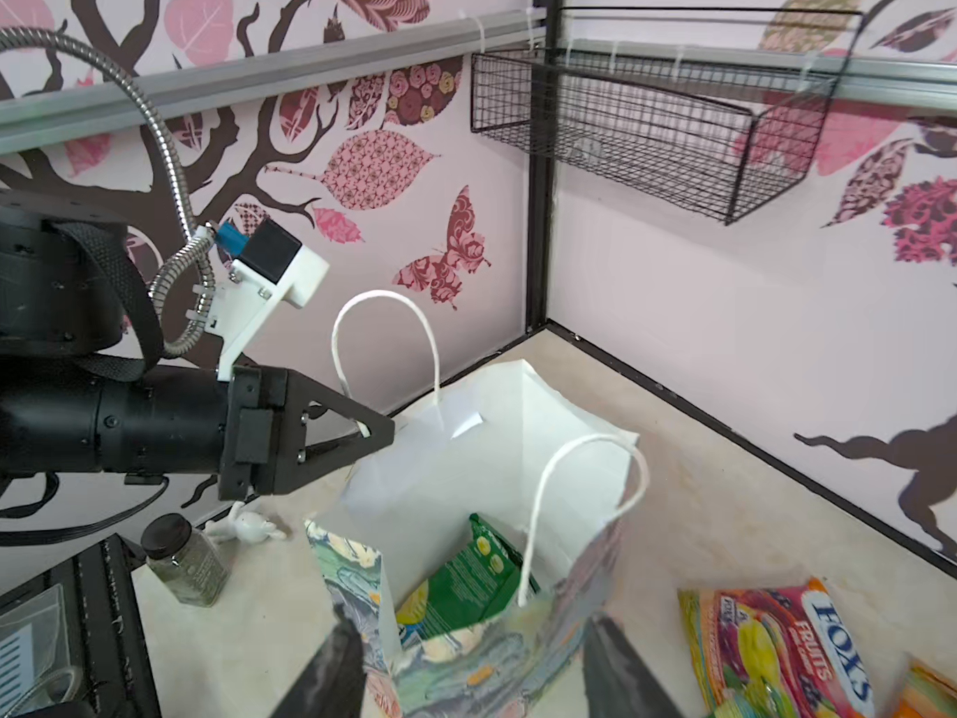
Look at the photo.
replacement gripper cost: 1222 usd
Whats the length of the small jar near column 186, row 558 Roughly 11.0 cm.
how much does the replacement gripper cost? 1222 usd
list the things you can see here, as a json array ["robot arm", "paper bag", "green packet", "fox's fruits bag", "glass jar", "small white figurine", "wire basket", "patterned wall", "table"]
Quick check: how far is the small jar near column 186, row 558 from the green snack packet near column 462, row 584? Roughly 28.6 cm.
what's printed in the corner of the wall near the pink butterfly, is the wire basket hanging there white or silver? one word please black
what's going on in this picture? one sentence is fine a black robot arm with a gripper is reaching toward an open paper bag on a table, with a snack bag and a small jar nearby and tree-patterned walls behind.
